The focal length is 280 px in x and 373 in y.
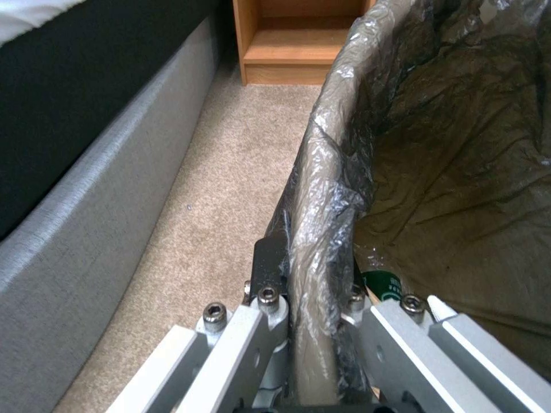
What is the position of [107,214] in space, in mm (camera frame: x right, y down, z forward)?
(-260, 7, 434)

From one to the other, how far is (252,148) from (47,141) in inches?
16.67

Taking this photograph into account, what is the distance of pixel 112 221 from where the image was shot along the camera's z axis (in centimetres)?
44.8

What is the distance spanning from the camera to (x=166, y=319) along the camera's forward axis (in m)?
0.460

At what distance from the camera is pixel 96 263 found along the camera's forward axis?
42.2 centimetres

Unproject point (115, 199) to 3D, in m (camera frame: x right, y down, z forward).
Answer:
(-0.256, -0.012, 0.451)

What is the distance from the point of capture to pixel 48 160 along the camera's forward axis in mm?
363

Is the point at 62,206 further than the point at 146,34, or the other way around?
the point at 146,34

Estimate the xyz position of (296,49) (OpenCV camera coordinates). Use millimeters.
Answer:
(73, -395, 922)

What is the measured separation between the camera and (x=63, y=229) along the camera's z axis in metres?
0.363

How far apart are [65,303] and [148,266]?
0.499 feet

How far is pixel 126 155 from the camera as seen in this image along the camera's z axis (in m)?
0.470

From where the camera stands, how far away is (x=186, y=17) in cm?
63.5

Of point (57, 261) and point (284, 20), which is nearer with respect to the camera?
point (57, 261)

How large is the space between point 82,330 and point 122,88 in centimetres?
29.4

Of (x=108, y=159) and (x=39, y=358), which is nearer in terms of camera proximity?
(x=39, y=358)

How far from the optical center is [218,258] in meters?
0.522

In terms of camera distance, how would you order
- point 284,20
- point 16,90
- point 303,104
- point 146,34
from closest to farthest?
point 16,90
point 146,34
point 303,104
point 284,20

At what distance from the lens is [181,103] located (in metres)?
0.657

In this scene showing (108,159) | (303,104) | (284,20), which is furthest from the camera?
(284,20)

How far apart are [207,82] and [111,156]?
450mm

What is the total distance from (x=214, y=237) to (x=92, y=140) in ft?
0.776

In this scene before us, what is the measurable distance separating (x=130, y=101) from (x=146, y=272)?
0.768ft
